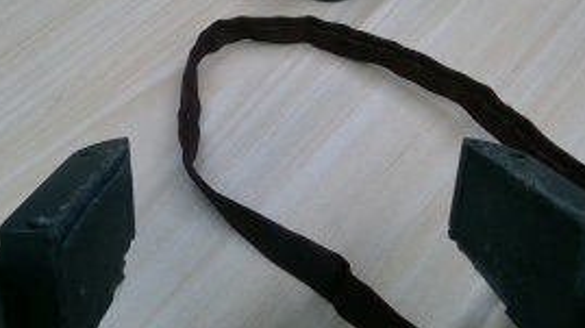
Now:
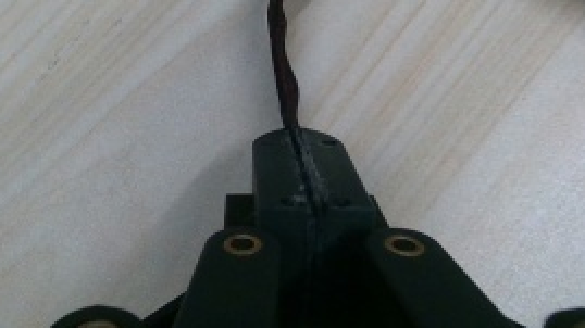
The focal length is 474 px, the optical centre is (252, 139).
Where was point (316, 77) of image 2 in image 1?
[221, 109]
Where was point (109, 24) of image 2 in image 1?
[97, 78]
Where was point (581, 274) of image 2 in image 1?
[379, 223]
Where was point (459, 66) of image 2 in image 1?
[308, 104]
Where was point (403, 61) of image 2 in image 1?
[275, 101]
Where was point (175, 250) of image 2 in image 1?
hidden
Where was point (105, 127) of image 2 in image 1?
[85, 135]
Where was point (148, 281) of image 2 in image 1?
hidden
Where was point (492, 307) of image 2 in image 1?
on the gripper
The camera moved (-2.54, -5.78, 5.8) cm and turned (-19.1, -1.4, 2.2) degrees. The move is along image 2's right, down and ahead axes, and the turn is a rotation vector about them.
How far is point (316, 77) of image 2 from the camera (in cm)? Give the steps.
Match in image 1: (221, 109)
Lens distortion: small
With the camera's turn undone = (221, 109) rotated by (19.1, 1.4, -2.2) degrees = (226, -58)
Parallax in y = -58 − 77 = -135 px
Pixels from centre = -58 − 139 = -197 px
Depth = (focal length × move down − pixels from centre × move ahead) ÷ parallax = (474 × (-5.78) − (-197) × 5.8) ÷ (-135) = (-2739.72 − (-1142.6)) ÷ (-135) = -1597.12 ÷ (-135) = 11.8 cm
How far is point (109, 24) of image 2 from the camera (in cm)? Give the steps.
Match in image 1: (97, 78)
Lens distortion: small
With the camera's turn undone = (97, 78) rotated by (19.1, 1.4, -2.2) degrees = (89, -89)
Parallax in y = -89 − 24 = -113 px
Pixels from centre = -89 − 139 = -228 px
Depth = (focal length × move down − pixels from centre × move ahead) ÷ parallax = (474 × (-5.78) − (-228) × 5.8) ÷ (-113) = (-2739.72 − (-1322.4)) ÷ (-113) = -1417.32 ÷ (-113) = 12.5 cm
